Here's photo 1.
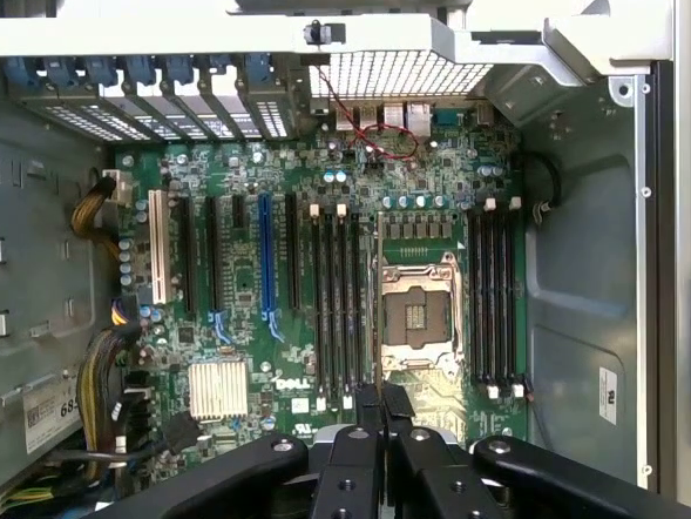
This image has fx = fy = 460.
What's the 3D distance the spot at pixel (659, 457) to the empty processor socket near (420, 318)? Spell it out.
Eighteen centimetres.
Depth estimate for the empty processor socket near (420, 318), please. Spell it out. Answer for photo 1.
Thirty-seven centimetres.
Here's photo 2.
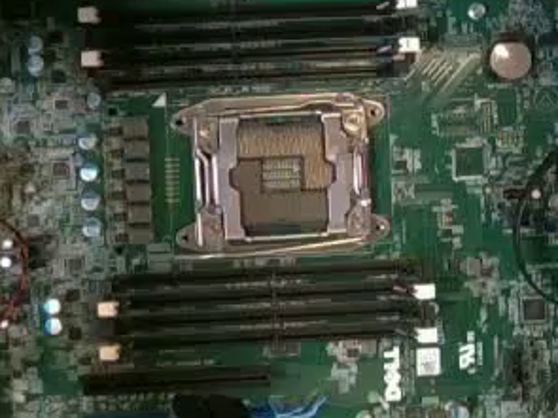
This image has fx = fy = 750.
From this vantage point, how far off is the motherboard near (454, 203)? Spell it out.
Thirty-eight centimetres.
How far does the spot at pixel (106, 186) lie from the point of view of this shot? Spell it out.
Thirty-five centimetres.
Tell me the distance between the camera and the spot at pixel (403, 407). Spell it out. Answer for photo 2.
Thirty-eight centimetres.
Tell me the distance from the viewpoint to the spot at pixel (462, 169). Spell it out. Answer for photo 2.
Thirty-eight centimetres.
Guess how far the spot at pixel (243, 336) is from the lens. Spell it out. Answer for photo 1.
Thirty-seven centimetres.
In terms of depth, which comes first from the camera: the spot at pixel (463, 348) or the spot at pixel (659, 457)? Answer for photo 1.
The spot at pixel (659, 457).
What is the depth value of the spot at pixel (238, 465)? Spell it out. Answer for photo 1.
Nine centimetres.
